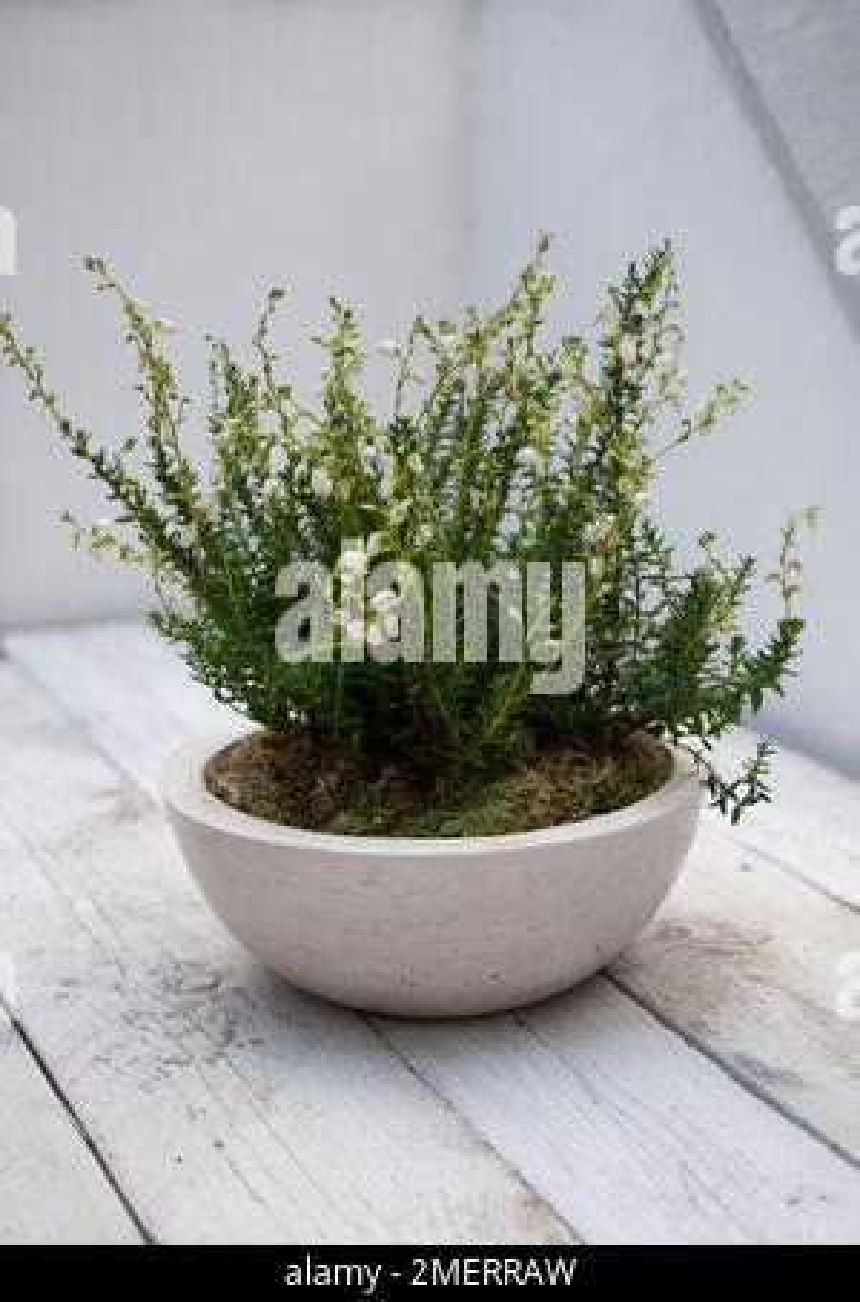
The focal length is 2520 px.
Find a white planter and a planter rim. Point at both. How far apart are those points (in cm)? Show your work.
White planter: pixel (431, 896), depth ≈ 126.9 cm
Planter rim: pixel (256, 830), depth ≈ 129.2 cm
Difference in the image plane ≈ 9.5 cm
Depth difference = 129.2 − 126.9 = 2.3 cm
Distance = √(difference in the image plane² + depth difference²) = √(9.5² + 2.3²) = 9.8 cm
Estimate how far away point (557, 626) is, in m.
1.305
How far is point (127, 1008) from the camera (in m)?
1.386
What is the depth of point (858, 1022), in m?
1.363
